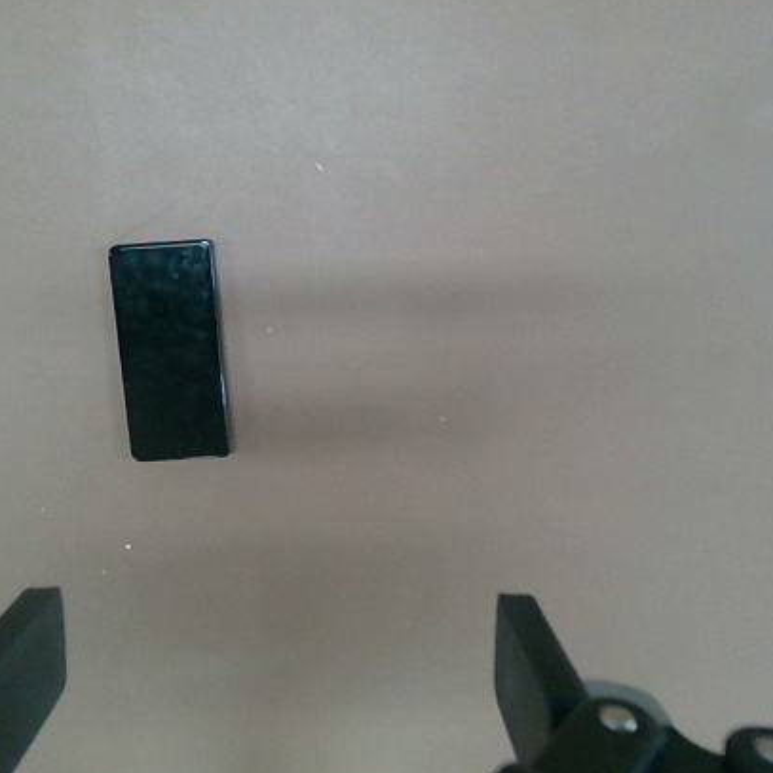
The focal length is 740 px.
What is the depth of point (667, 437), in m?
0.56
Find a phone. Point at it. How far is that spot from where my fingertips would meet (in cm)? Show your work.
Where the fingertips would meet: at (286, 610), depth ~ 16.4 cm
Phone: at (164, 282), depth ~ 51.5 cm
Forward = object depth - fingertip depth = 51.5 - 16.4 = 35.1 cm
Right of the fingertips ~ -10.9 cm
Down from the fingertips ~ -10.2 cm
Straight-line distance = sqrt(forward**2 + right**2 + down**2) = sqrt(35.1**2 + (-10.9)**2 + (-10.2)**2) = 38.1 cm
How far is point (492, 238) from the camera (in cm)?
52.5
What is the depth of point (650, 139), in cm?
51.5
